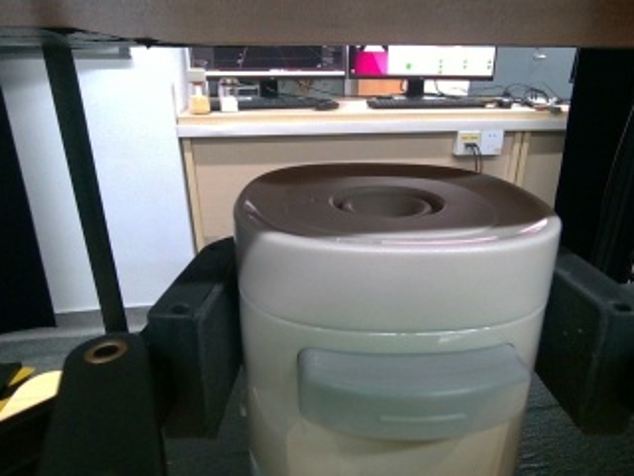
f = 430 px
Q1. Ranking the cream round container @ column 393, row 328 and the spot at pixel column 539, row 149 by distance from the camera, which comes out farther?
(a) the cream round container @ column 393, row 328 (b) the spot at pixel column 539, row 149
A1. (b)

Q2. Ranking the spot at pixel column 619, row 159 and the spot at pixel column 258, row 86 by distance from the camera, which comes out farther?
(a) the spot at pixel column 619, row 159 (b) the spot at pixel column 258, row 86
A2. (b)

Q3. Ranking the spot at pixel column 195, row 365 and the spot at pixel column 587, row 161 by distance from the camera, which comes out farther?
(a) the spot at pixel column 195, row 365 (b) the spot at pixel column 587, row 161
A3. (b)

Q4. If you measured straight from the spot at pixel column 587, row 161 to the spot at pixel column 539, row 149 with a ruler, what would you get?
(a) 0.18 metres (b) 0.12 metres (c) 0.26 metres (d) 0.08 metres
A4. (c)

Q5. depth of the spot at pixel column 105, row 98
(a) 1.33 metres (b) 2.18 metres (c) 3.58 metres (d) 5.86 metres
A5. (a)

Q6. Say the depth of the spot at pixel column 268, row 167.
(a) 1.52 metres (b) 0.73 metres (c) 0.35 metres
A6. (a)

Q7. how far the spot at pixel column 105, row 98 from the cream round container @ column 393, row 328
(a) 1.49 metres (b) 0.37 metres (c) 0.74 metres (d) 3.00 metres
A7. (a)

